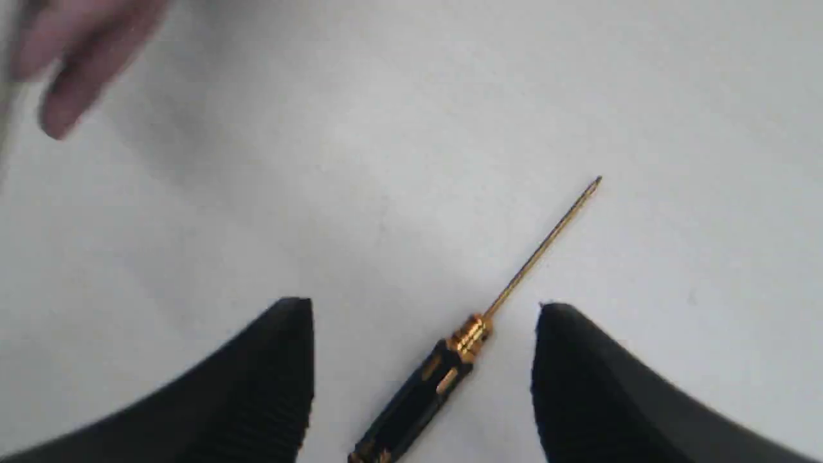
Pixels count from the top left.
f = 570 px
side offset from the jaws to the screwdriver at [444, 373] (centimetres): right: 1
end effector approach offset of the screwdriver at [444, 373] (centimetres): 10
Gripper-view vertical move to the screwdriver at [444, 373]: down
